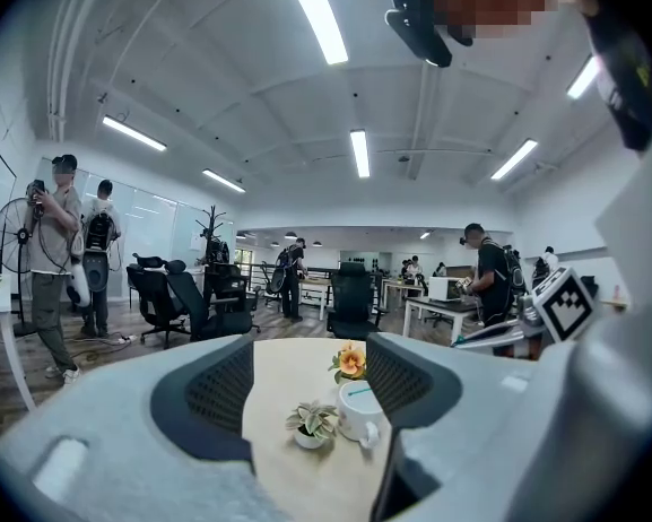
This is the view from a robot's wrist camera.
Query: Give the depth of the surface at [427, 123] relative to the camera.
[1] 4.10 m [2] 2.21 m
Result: 2
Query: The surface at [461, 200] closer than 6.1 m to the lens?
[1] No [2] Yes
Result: 2
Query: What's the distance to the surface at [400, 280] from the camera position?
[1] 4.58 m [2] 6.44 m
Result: 1
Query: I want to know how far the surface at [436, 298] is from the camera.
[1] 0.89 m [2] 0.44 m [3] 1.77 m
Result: 3
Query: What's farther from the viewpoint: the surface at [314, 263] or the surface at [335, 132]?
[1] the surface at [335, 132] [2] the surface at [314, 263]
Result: 2
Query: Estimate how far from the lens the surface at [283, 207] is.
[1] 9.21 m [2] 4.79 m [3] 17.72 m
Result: 2
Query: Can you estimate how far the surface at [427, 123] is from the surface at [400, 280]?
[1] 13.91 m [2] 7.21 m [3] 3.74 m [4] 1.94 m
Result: 3
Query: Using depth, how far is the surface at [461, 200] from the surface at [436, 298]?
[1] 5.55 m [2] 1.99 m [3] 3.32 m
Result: 3
